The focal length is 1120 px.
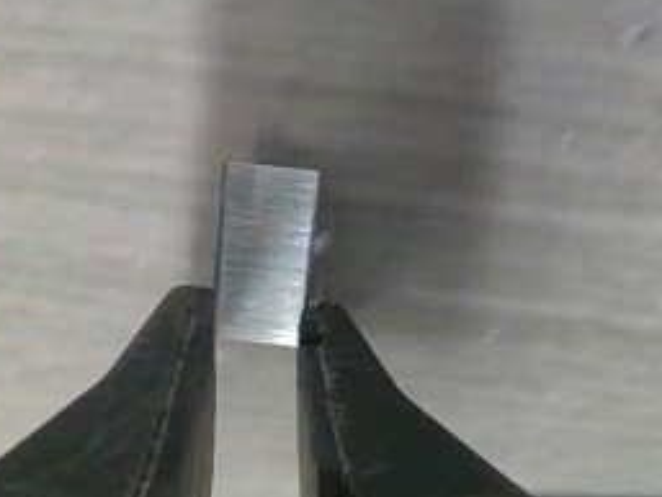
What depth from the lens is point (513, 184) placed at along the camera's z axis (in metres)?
0.144

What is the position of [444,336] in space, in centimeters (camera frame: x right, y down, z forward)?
(1.6, 1.2, 15.6)

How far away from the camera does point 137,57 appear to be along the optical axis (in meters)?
0.142

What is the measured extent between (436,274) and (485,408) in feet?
0.074

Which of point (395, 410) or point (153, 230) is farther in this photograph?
point (153, 230)

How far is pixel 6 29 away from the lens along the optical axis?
0.468ft

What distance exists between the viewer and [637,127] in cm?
13.9

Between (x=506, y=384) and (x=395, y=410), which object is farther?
(x=506, y=384)

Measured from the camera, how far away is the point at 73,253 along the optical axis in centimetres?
15.8

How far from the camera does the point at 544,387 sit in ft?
0.519

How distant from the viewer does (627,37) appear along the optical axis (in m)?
0.133

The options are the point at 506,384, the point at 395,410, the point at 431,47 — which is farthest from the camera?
the point at 506,384

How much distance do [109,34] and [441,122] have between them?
44 millimetres

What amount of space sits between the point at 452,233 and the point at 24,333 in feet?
0.215

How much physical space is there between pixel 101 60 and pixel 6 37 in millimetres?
13

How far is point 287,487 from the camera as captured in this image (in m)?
0.173

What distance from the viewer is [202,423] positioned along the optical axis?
0.371 feet

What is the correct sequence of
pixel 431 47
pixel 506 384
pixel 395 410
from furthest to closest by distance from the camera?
pixel 506 384
pixel 431 47
pixel 395 410

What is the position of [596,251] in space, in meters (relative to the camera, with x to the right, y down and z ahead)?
(0.034, 0.000, 0.147)

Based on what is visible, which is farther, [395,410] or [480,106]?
[480,106]

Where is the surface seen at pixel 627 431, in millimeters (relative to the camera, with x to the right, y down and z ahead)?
(41, 25, 160)

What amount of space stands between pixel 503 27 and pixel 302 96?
2.7cm
